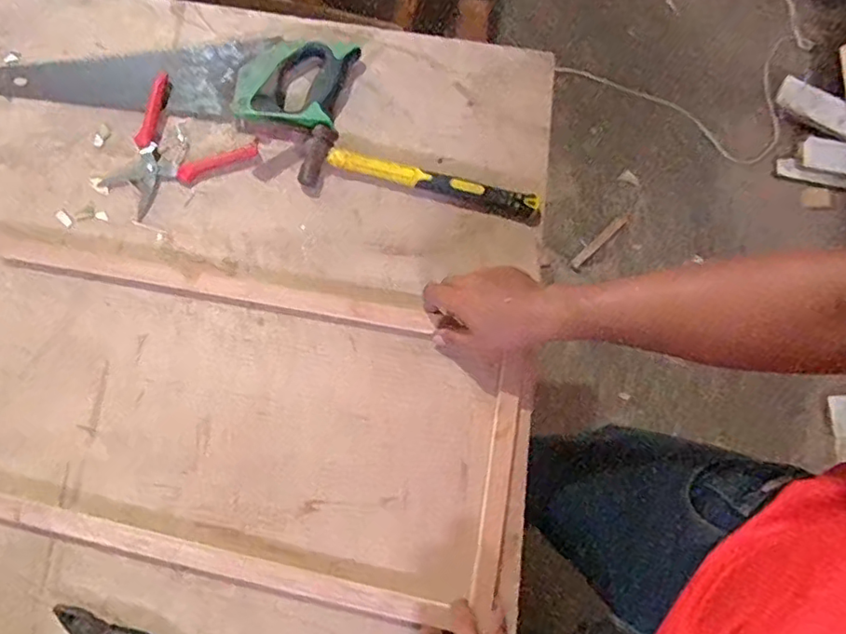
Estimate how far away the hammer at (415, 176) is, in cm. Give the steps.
Edge pixels: (303, 156), (538, 196)
Actual size parallel to the image plane ≈ 28.8 cm
Apparent size = √((538 - 303)² + (196 - 156)²) = 238 px
Focal length ≈ 570 px
Distance = focal length · actual size / apparent size = 570 · 28.8 / 238 = 69.0 cm
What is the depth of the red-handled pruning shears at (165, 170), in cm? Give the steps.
Edge pixels: (171, 82), (94, 186)
Actual size parallel to the image plane ≈ 15.5 cm
Apparent size = √((171 - 94)² + (186 - 82)²) = 129 px
Distance = focal length · actual size / apparent size = 570 · 15.5 / 129 = 68.5 cm
